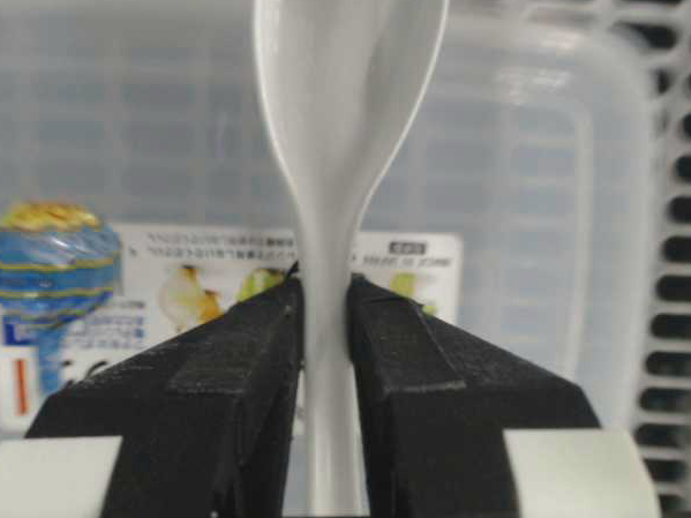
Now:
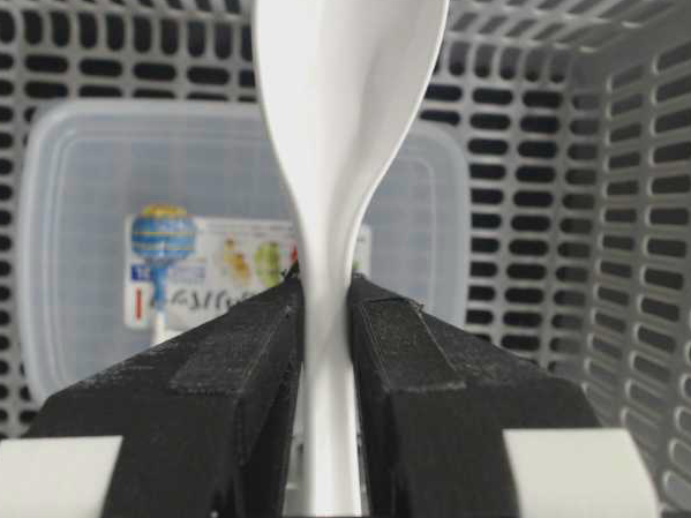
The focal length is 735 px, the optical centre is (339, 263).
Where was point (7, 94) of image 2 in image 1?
out of view
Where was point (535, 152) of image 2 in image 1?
out of view
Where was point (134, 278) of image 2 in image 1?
[9, 342]
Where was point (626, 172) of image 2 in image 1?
out of view
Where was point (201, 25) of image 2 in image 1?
out of view
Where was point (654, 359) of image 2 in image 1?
out of view
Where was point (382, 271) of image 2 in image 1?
[479, 317]
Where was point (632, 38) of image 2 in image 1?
out of view
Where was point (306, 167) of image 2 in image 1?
moved
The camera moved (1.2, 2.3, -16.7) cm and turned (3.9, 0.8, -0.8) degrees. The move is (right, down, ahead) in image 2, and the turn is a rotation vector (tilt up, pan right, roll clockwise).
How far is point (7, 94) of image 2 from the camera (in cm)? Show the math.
In image 1: out of view, so can't triangulate
Estimated depth ~ 40.5 cm
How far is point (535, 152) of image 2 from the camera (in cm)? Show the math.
In image 1: out of view, so can't triangulate
Estimated depth ~ 43.4 cm
